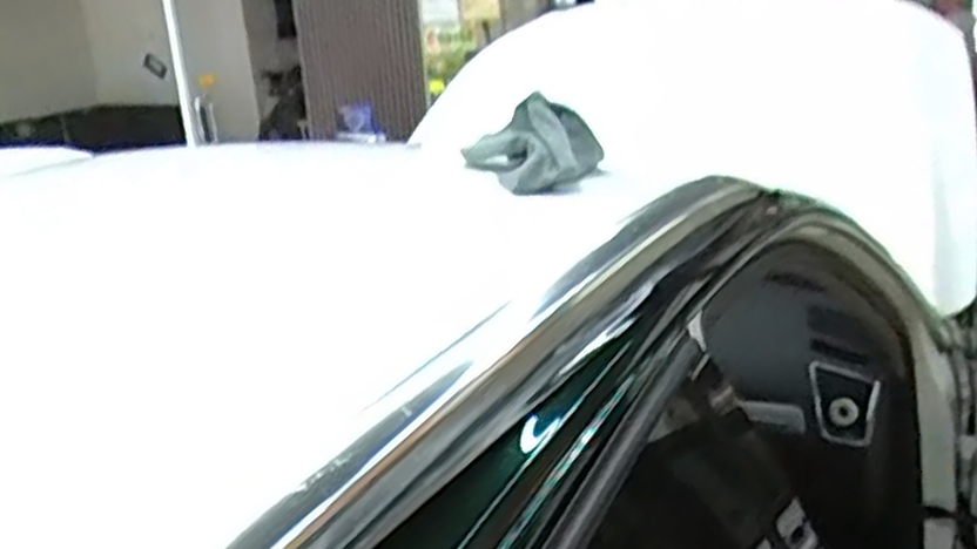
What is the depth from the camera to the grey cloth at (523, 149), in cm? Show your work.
Edge pixels: (499, 184), (582, 118)
Real size across the view ≈ 11.7 cm
Apparent size = √((582 - 499)² + (184 - 118)²) = 106 px
Focal length ≈ 930 px
Depth = focal length · real size / apparent size = 930 · 11.7 / 106 = 102.7 cm
